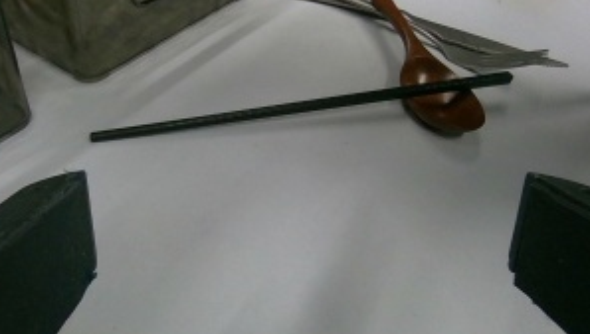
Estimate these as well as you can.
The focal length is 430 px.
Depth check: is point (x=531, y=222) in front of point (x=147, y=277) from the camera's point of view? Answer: Yes
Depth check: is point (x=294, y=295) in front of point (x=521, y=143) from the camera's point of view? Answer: Yes
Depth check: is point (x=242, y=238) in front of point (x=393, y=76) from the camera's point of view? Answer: Yes
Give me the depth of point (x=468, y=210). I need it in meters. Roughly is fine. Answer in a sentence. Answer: It's roughly 0.21 m from the lens.
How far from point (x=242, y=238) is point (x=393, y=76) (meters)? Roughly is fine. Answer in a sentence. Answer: It's about 0.16 m.
